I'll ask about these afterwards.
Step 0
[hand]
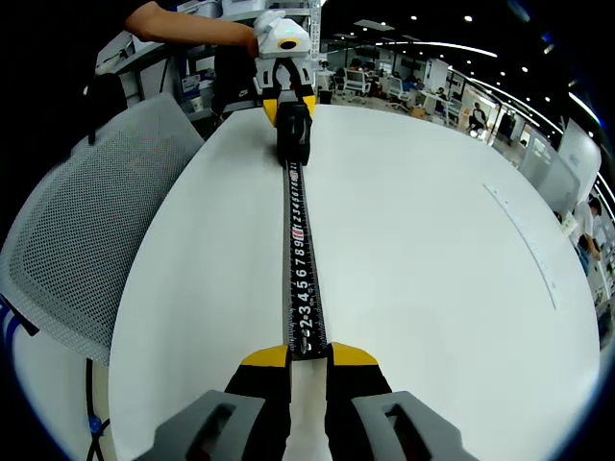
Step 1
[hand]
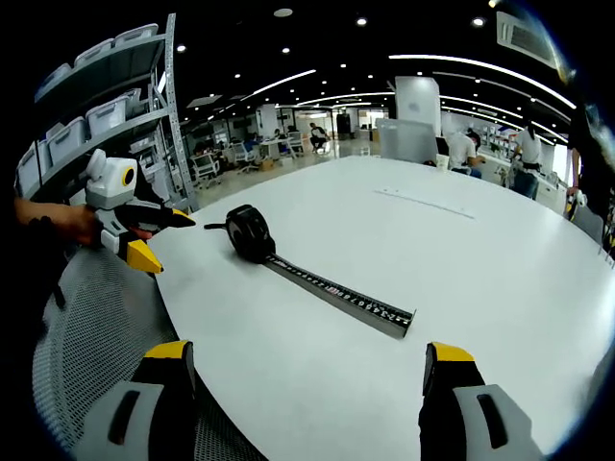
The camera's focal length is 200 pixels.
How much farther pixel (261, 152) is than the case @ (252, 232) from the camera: 4387mm.
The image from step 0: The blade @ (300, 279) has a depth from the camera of 150mm.
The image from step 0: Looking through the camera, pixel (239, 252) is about 174mm away.
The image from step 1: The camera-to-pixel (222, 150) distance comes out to 4548mm.
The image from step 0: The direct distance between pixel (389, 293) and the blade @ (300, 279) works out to 74mm.
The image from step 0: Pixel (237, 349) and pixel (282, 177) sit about 203mm from each other.
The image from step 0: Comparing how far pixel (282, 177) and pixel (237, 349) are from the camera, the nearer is pixel (237, 349).
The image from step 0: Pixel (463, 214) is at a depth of 226mm.
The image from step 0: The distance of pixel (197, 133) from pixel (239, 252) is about 353mm.
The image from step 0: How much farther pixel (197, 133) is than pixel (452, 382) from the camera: 241mm.
